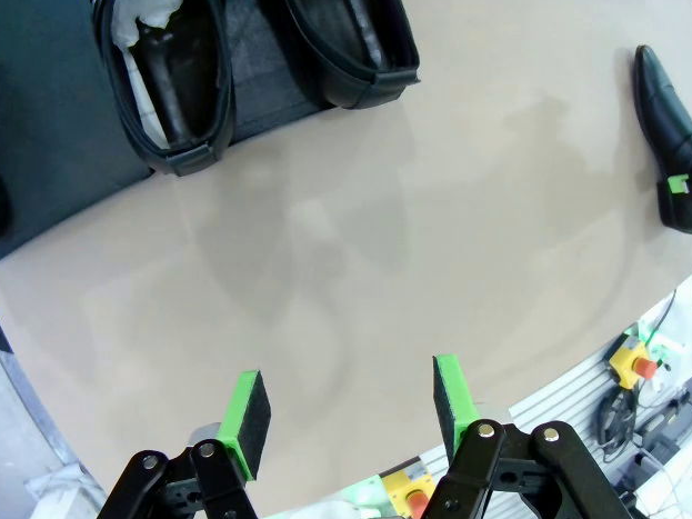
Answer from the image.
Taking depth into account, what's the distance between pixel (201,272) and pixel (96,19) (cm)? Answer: about 23.9 cm
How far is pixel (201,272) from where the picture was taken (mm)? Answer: about 354 mm
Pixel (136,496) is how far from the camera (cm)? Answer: about 7.6 cm
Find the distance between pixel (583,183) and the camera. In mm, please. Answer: about 427 mm
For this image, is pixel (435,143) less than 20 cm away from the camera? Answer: nope
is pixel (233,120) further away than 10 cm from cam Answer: yep
